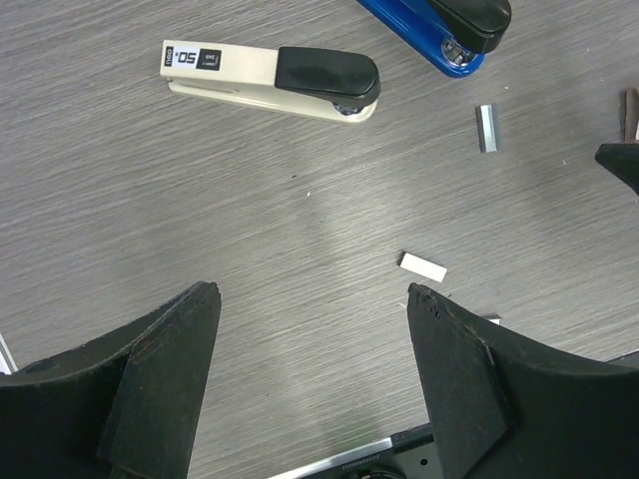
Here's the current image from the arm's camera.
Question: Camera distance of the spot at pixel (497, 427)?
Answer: 0.076 metres

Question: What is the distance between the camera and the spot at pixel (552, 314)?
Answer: 0.324 metres

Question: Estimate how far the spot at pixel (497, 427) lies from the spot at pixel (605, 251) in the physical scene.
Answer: 0.315 metres

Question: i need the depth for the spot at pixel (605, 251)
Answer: 0.318 metres

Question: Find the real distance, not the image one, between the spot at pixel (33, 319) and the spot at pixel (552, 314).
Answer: 0.422 metres

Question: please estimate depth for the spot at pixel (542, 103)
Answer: 0.301 metres

